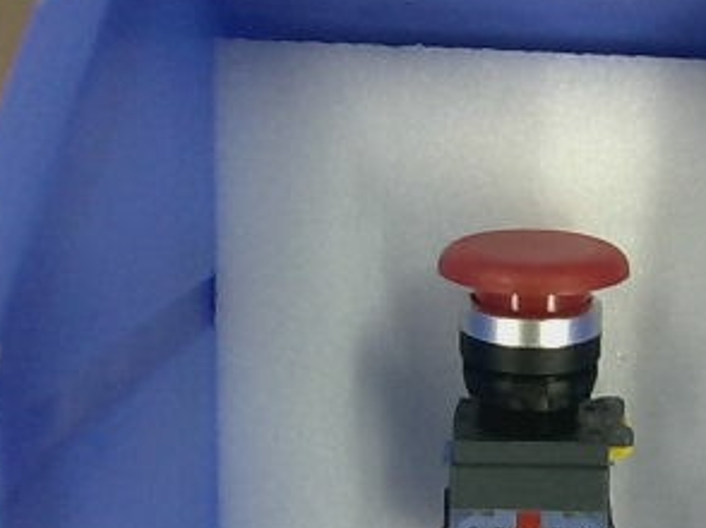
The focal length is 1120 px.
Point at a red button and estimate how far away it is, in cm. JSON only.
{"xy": [534, 274], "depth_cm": 21.7}
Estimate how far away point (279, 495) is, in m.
0.264
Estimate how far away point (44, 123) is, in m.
0.168
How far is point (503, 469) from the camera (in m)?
0.224
